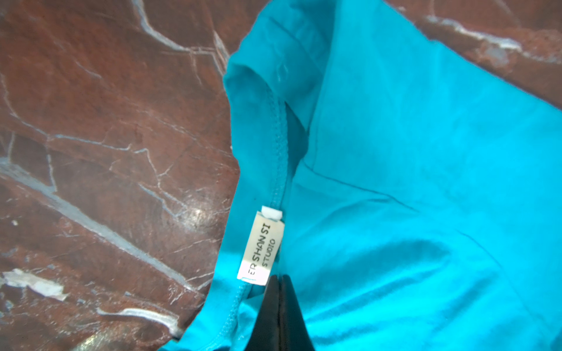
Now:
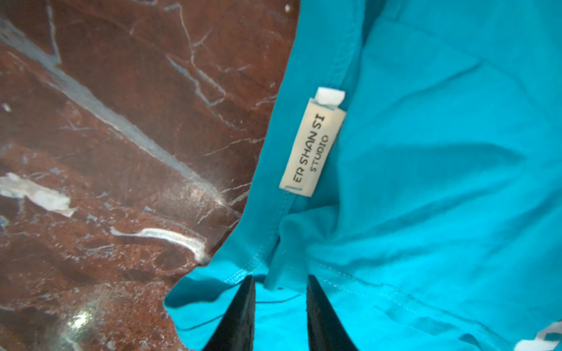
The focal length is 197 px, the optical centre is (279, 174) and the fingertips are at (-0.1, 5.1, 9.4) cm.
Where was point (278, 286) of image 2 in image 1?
out of view
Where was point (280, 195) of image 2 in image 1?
[239, 284]
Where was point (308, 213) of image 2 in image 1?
[263, 297]
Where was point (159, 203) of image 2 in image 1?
[137, 288]
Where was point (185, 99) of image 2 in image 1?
[155, 212]
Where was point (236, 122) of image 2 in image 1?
[198, 228]
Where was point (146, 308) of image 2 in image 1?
out of view
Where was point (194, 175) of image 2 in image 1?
[165, 267]
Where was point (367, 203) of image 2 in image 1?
[314, 291]
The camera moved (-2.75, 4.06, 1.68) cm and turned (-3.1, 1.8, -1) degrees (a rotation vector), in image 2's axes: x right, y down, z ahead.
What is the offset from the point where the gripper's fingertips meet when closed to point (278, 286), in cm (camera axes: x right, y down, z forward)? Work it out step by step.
Same point in image 1: out of view, so can't triangulate
Depth ≈ 10.1 cm
Right of the camera ≈ -0.1 cm
Down from the camera ≈ 5.3 cm
From the fingertips = (right, down, depth) − fingertips = (-0.1, 5.3, 10.1) − (-0.1, 5.1, 9.4) = (0.0, 0.2, 0.7) cm
Between the fingers? maybe
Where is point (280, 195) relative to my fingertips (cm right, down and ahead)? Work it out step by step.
Same point in image 1: (239, 284)
Lens distortion: small, but non-square pixels can throw off triangulation
Depth ≈ 9.2 cm
Right of the camera = (x − centre x) × depth / focal length = (280 − 279) × 9.2 / 197 = 0.0 cm
Down from the camera = (y − centre y) × depth / focal length = (195 − 174) × 9.2 / 197 = 1.0 cm
From the fingertips = (right, down, depth) − fingertips = (0.0, 1.0, 9.2) − (-0.1, 5.1, 9.4) = (0.1, -4.1, -0.2) cm
Between the fingers? no
